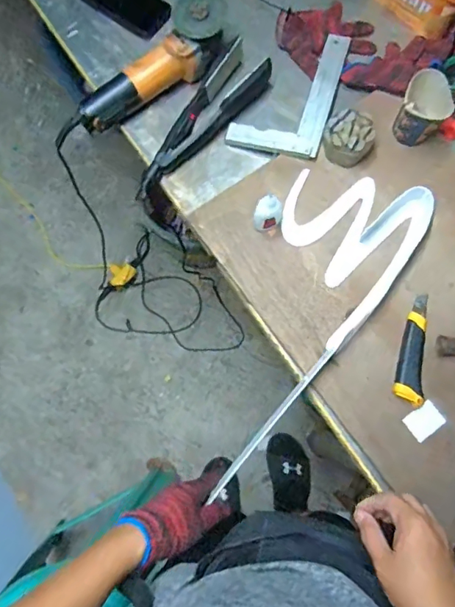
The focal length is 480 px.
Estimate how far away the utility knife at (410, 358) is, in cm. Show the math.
Opposite edges: (419, 294), (416, 408)
Physical size across the view ≈ 16.5 cm
Apparent size = sqrt((419 - 416)^2 + (408 - 294)^2) = 114 px
Distance from the camera = focal length * physical size / apparent size = 480 * 16.5 / 114 = 69.5 cm
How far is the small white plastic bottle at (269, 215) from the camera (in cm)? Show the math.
Opposite edges: (269, 194), (269, 232)
Physical size across the view ≈ 5.7 cm
Apparent size = 232 - 194 = 38 px
Distance from the camera = focal length * physical size / apparent size = 480 * 5.7 / 38 = 72.0 cm
